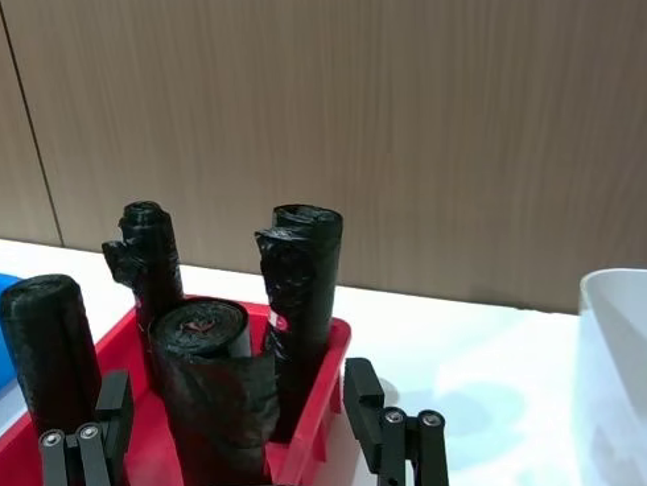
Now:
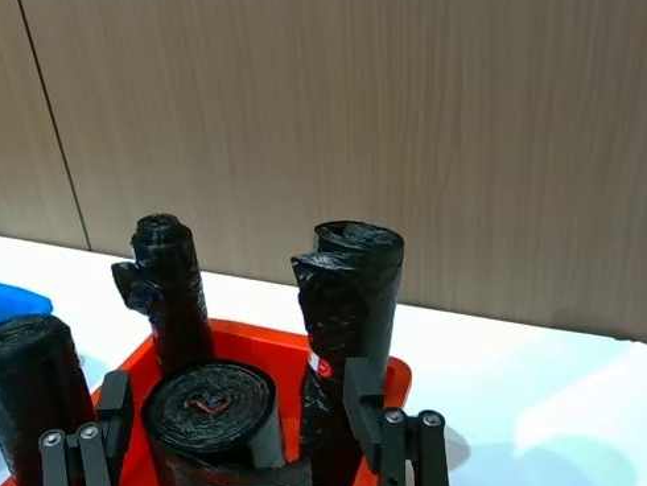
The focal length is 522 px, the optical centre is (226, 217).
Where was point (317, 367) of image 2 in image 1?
[276, 323]
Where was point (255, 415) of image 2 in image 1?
[233, 329]
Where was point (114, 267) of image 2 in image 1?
[104, 246]
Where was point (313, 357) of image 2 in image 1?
[272, 315]
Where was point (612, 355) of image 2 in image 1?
[513, 321]
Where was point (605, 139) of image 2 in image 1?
[503, 143]
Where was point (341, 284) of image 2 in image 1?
[295, 252]
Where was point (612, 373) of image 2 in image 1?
[512, 334]
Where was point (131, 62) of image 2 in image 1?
[107, 73]
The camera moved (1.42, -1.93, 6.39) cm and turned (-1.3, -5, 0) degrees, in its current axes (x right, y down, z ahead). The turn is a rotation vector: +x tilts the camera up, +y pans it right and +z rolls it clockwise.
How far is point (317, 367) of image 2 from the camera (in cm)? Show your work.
In image 1: (276, 323)
Lens distortion: small
Without the rotation = (276, 323) rotated by (1.3, 5, 0) degrees = (322, 312)
Shift in y = 312 - 367 = -55 px
Pixels from centre = 312 - 217 = 95 px
Depth = (focal length × move down - pixels from centre × move ahead) / shift = (522 × (-1.93) - 95 × 6.39) / (-55) = (-1007.46 - 607.05) / (-55) = -1614.51 / (-55) = 29.4 cm
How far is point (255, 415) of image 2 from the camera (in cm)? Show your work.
In image 1: (233, 329)
Lens distortion: small
Without the rotation = (233, 329) rotated by (1.3, 5, 0) degrees = (279, 317)
Shift in y = 317 - 415 = -98 px
Pixels from centre = 317 - 217 = 100 px
Depth = (focal length × move down - pixels from centre × move ahead) / shift = (522 × (-1.93) - 100 × 6.39) / (-98) = (-1007.46 - 639) / (-98) = -1646.46 / (-98) = 16.8 cm
